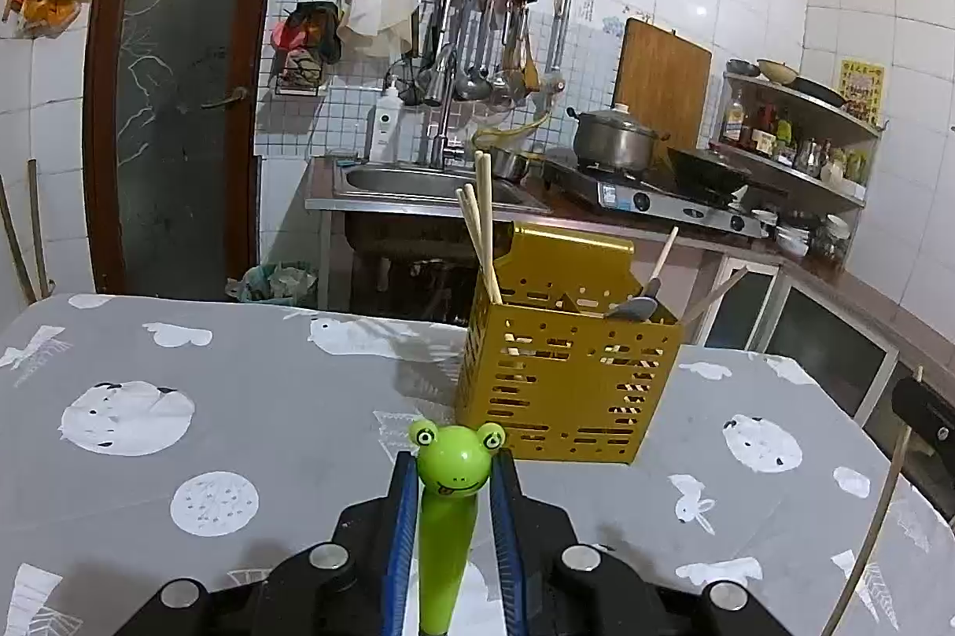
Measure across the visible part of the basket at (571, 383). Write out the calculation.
Actual size: about 18.3 cm
Edge pixels: (550, 459), (594, 234)
Size in the image = sqrt((594 - 550)^2 + (459 - 234)^2) = 229 px
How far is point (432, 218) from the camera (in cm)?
110.5
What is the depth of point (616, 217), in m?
1.226
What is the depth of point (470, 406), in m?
0.350
